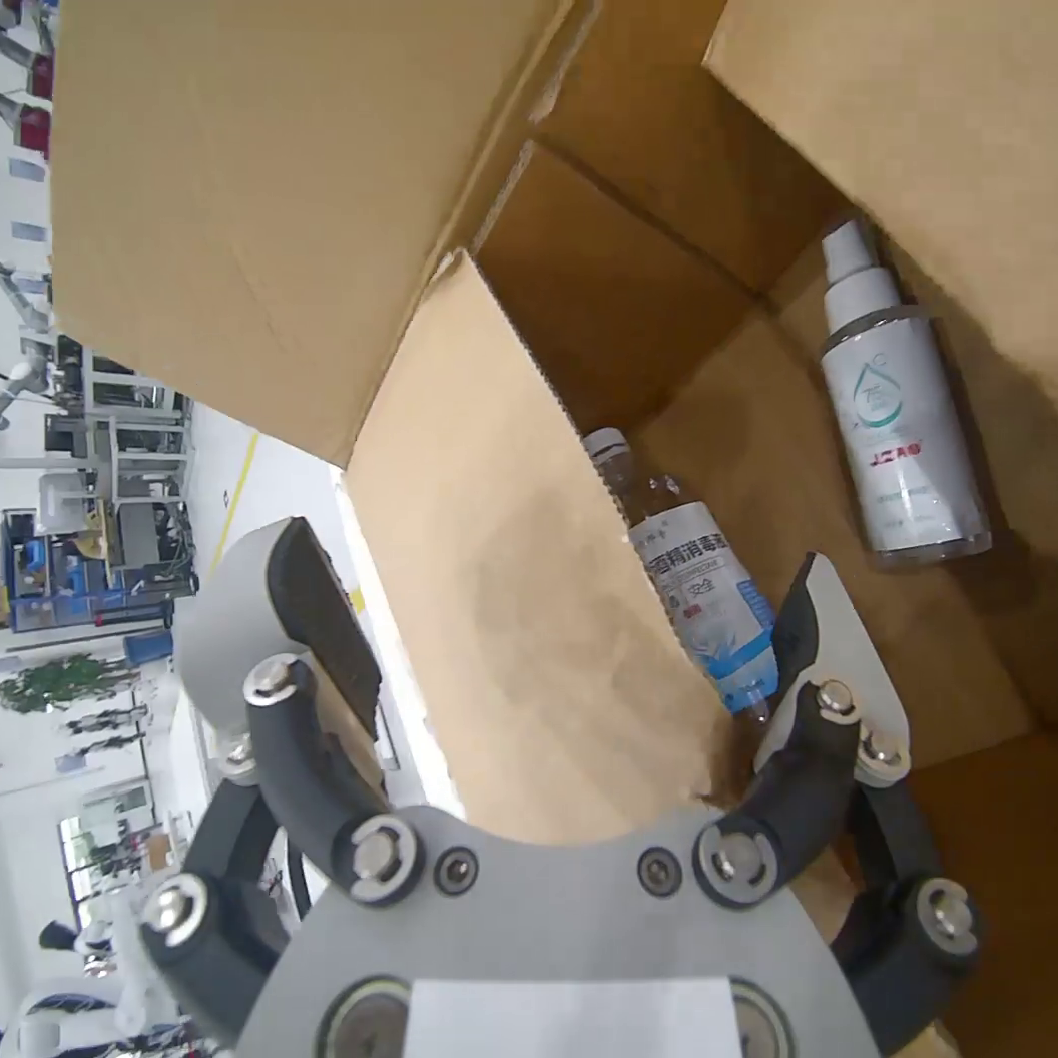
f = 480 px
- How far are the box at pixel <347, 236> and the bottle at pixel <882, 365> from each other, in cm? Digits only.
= 19.6
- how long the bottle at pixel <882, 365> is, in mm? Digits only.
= 136
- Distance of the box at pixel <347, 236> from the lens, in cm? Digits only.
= 15.6
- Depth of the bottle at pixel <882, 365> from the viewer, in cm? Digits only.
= 17.3
